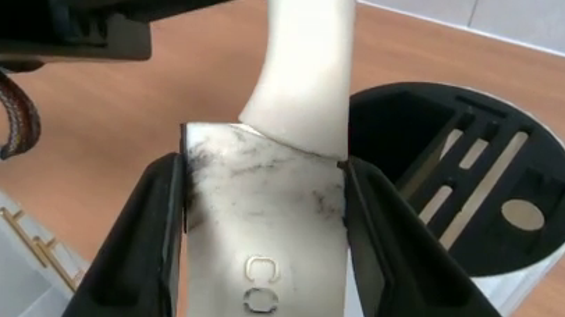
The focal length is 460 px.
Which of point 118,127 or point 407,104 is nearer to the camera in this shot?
point 407,104

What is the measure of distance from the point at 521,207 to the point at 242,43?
0.619m

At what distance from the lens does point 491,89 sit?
2.204ft

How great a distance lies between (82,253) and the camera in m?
0.479

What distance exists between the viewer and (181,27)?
2.773ft

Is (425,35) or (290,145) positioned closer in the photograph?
(290,145)

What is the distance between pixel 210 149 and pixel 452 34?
707 millimetres

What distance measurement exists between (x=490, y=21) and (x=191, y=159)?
0.710m

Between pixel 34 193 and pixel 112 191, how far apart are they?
4.05 inches

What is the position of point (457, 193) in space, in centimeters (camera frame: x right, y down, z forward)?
(9.7, 2.0, 26.9)

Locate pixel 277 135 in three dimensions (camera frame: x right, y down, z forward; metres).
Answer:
(-0.002, -0.006, 0.124)

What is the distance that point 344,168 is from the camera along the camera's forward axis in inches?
4.93

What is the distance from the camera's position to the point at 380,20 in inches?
31.10

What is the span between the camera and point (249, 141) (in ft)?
0.407

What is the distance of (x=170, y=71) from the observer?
2.426 ft

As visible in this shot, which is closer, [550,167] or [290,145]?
[290,145]

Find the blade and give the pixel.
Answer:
(266, 250)

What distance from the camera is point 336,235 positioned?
0.400ft
